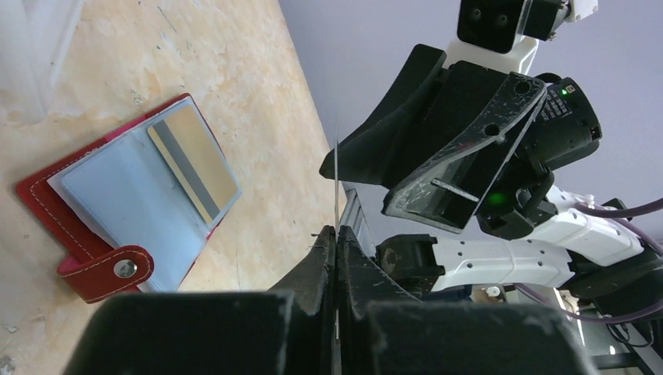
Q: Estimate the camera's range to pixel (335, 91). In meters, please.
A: 0.728 meters
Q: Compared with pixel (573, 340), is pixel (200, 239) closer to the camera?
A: Nope
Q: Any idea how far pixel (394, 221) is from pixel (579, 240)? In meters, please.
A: 0.451 meters
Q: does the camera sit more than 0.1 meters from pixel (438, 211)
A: Yep
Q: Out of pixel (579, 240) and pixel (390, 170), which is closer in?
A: Pixel (390, 170)
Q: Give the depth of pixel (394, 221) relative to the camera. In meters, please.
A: 0.819 meters
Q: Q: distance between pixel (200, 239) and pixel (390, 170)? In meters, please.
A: 0.151 meters
